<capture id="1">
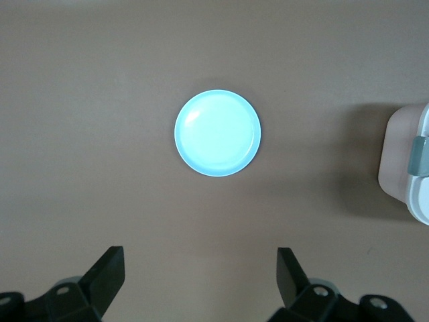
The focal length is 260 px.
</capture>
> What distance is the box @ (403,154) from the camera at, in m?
~0.477 m
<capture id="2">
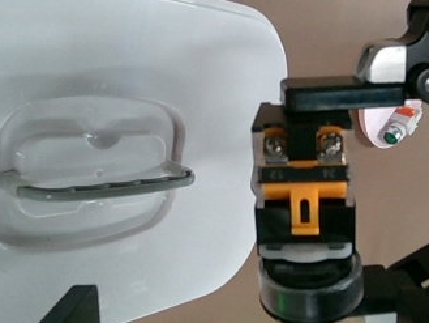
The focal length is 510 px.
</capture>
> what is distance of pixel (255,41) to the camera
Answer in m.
~0.376 m
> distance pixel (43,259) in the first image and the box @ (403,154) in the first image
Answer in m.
~0.827 m
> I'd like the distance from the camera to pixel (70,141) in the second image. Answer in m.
~0.312 m
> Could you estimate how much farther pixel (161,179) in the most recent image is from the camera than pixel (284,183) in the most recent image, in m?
~0.159 m
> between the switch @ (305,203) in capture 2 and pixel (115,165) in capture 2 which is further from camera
pixel (115,165) in capture 2
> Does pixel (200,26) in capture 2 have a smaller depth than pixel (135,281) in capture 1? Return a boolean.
true
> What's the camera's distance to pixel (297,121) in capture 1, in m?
~0.570 m
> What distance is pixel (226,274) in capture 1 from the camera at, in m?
~0.626 m
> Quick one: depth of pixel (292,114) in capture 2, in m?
~0.170 m
